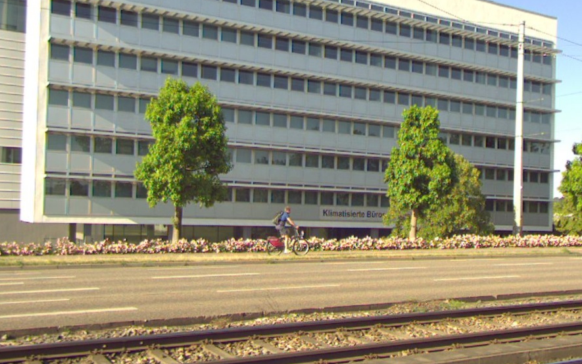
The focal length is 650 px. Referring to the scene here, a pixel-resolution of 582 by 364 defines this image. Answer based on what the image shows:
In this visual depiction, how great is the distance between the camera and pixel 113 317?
863 cm

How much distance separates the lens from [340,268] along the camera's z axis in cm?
1797

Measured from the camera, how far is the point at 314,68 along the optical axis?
205 ft

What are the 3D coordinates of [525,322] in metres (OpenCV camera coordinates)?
(3.15, 1.81, 8.71)

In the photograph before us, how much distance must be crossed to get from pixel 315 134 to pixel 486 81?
933 inches

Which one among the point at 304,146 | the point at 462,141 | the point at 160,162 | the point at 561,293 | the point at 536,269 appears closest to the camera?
the point at 561,293

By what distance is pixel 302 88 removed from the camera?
61657mm

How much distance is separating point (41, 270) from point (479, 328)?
11.8 meters

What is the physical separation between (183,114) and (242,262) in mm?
8693

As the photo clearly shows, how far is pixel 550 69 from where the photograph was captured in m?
79.3

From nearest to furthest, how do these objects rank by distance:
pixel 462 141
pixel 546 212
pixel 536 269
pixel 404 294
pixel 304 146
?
pixel 404 294, pixel 536 269, pixel 304 146, pixel 462 141, pixel 546 212

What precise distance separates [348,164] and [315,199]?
5083mm

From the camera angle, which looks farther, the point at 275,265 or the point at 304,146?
the point at 304,146

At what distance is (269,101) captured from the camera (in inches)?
2357

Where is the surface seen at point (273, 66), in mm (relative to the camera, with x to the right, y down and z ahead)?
(-1606, -10072, 59311)

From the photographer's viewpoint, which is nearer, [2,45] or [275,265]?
[275,265]

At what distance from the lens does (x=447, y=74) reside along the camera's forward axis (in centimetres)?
7093

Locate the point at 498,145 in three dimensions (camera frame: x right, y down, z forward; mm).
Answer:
(23718, -4057, 74848)

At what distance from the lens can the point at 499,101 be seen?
244 feet

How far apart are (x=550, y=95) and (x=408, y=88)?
72.3ft

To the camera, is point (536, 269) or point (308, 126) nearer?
point (536, 269)

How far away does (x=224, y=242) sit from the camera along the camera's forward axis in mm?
26753

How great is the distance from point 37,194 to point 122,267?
35.6 meters
